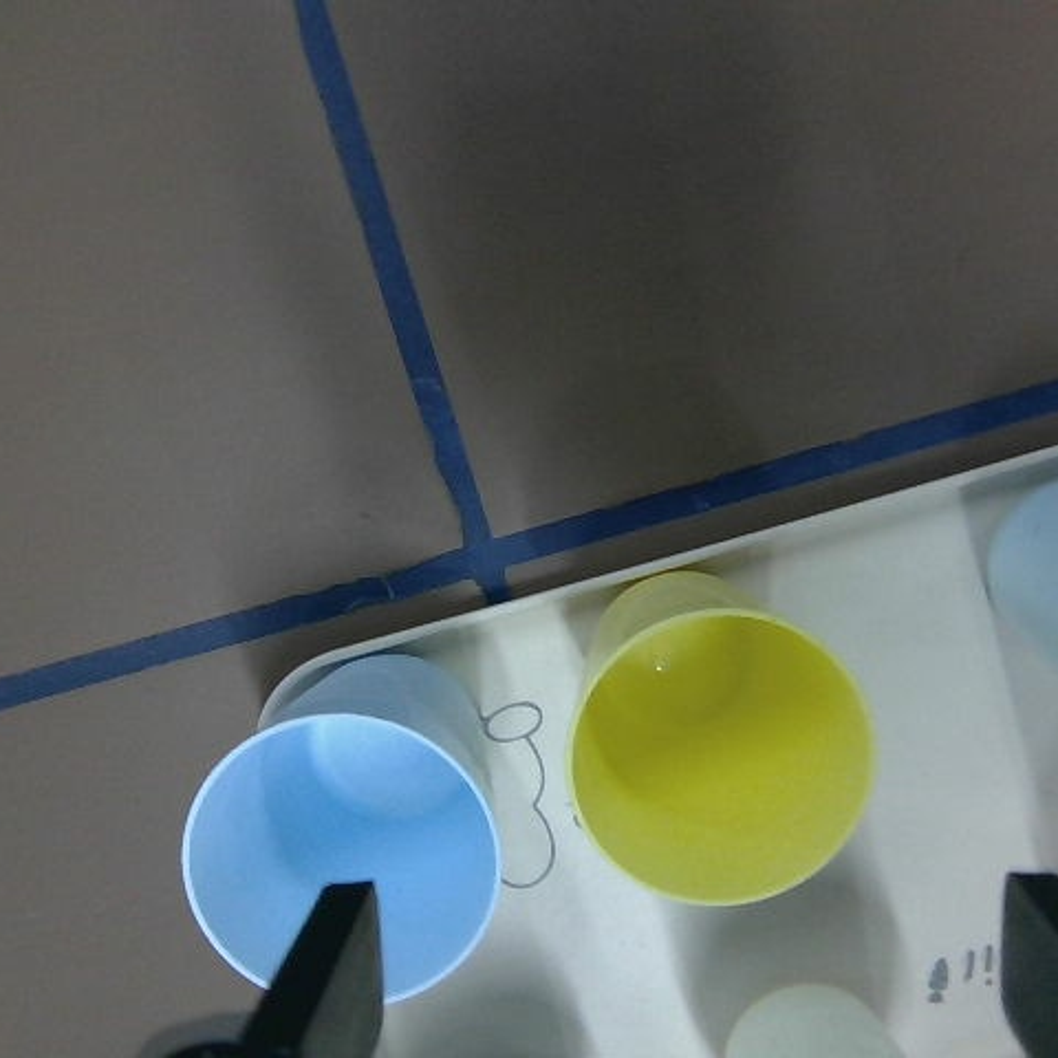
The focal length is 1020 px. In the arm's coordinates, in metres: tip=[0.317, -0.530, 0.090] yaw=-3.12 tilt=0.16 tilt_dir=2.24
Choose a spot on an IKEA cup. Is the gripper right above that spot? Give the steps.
IKEA cup: at (358, 787)
Spot straight below the gripper: (610, 650)
Error right in the picture ≈ -0.067 m
Error up in the picture ≈ -0.034 m
Picture right, in the arm's axes = (cos(yaw), sin(yaw)) = (cos(-3.12), sin(-3.12)) = (-1.000, -0.022)
Picture up, in the arm's axes = (-sin(yaw), cos(yaw)) = (0.022, -1.000)
Move = error right * picture right + error up * picture up = -0.067 * (-1.000, -0.022) + (-0.034) * (0.022, -1.000) = (0.066, 0.035) m
Target = tip + move = (0.317, -0.530) + (0.066, 0.035) = (0.383, -0.495) m
Distance to move = sqrt(0.066^2 + 0.035^2) = 0.075 m
Lined up (within 0.02 m)? 0.075 >= 0.02, so no
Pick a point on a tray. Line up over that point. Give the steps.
Tray: at (1003, 772)
Spot straight below the gripper: (610, 650)
Error right in the picture ≈ 0.112 m
Error up in the picture ≈ -0.040 m
Picture right, in the arm's axes = (cos(yaw), sin(yaw)) = (cos(-3.12), sin(-3.12)) = (-1.000, -0.022)
Picture up, in the arm's axes = (-sin(yaw), cos(yaw)) = (0.022, -1.000)
Move = error right * picture right + error up * picture up = 0.112 * (-1.000, -0.022) + (-0.040) * (0.022, -1.000) = (-0.113, 0.038) m
Target = tip + move = (0.317, -0.530) + (-0.113, 0.038) = (0.204, -0.492) m
Distance to move = sqrt((-0.113)^2 + 0.038^2) = 0.119 m
Lined up before moving (within 0.02 m)? 0.119 >= 0.02, so no
